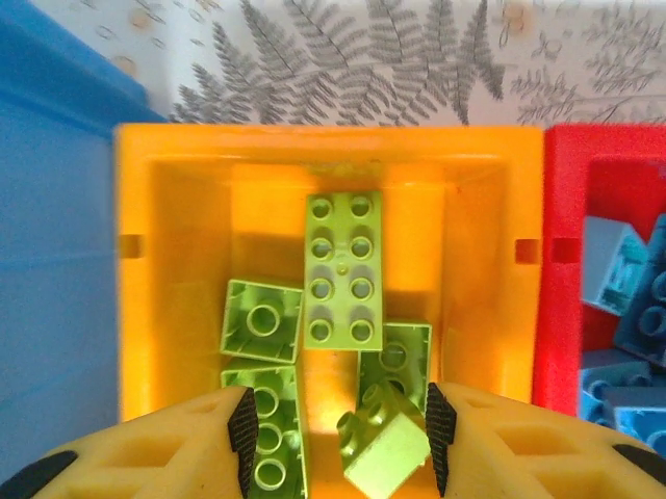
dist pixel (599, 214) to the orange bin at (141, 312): 19.0 cm
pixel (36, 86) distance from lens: 10.7 cm
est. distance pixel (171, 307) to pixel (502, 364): 10.2 cm
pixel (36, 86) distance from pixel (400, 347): 15.5 cm
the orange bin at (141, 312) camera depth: 11.6 cm
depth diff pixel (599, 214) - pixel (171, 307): 5.2 cm
